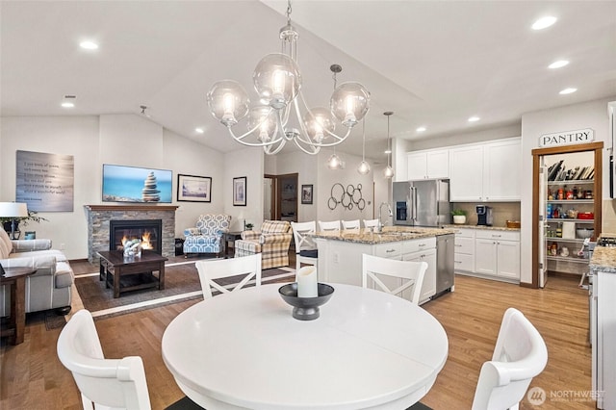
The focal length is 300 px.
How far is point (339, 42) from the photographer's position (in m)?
2.67

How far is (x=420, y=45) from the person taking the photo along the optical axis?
2.67 m

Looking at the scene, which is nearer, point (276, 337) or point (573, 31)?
point (276, 337)

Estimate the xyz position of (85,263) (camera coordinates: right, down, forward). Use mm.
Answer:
(-4458, 1165, 6039)

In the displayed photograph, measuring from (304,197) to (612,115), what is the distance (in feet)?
19.6

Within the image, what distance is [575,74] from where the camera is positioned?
325 centimetres

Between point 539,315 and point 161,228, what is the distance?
6.91 metres

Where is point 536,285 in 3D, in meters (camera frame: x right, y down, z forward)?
(3.33, 1.17, 4.40)

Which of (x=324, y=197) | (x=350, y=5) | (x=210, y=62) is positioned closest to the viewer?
(x=350, y=5)

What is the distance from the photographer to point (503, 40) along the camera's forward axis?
8.43 ft

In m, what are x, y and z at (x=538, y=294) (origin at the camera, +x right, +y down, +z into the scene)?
(3.16, 1.22, 4.14)

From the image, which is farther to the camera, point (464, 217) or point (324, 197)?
point (324, 197)

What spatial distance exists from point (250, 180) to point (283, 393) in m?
7.09

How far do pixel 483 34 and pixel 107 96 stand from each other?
5.51m

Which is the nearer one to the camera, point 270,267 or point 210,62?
point 210,62

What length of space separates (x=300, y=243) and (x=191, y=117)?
3642 millimetres

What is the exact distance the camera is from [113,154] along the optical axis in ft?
20.6

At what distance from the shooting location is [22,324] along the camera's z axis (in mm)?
2613

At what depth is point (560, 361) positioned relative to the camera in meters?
2.34

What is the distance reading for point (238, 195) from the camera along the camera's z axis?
8000mm

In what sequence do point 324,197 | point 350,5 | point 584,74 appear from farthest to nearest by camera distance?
point 324,197 > point 584,74 > point 350,5

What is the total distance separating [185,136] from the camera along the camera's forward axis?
299 inches

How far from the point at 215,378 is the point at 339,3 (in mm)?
2388
